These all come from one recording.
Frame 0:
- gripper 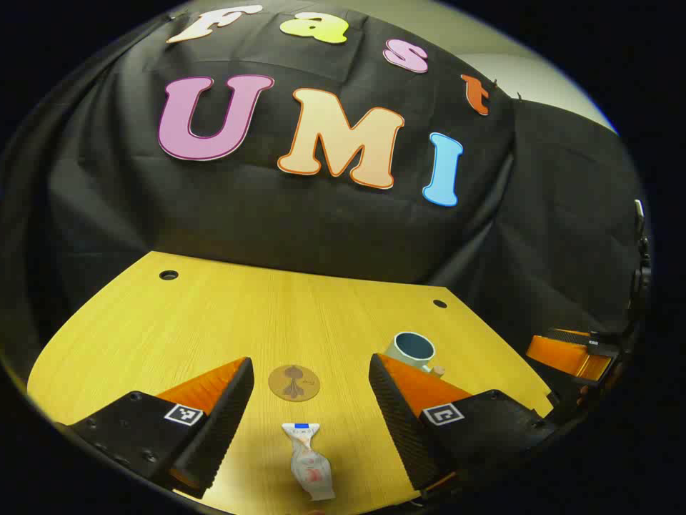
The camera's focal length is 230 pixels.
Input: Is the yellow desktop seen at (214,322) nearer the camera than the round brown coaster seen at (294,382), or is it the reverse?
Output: round brown coaster
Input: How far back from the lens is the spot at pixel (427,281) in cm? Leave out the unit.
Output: 82.6
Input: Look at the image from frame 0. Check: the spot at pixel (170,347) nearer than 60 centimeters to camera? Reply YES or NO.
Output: YES
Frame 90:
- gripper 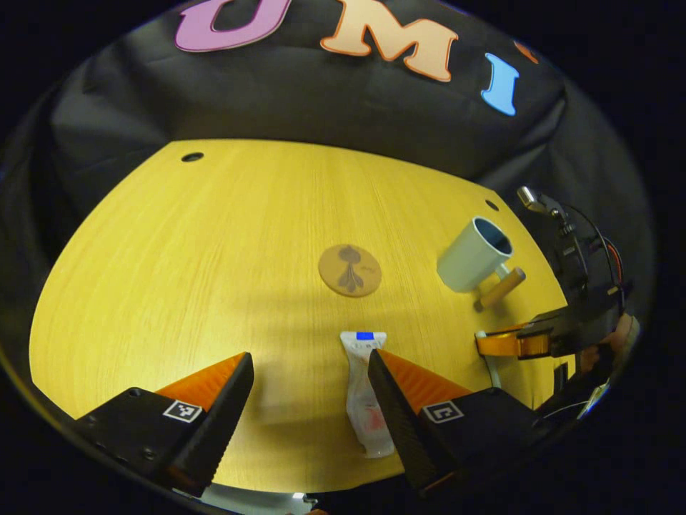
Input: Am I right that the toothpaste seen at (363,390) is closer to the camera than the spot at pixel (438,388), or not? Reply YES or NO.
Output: NO
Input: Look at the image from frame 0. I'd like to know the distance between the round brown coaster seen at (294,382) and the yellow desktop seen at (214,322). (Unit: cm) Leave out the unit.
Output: 20.5
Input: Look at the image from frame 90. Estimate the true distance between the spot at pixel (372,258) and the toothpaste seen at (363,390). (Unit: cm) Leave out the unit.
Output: 18.8
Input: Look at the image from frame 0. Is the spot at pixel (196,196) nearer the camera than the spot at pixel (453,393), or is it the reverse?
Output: spot at pixel (453,393)
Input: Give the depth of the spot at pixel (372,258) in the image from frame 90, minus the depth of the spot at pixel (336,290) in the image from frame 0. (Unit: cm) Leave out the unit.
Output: -34.0
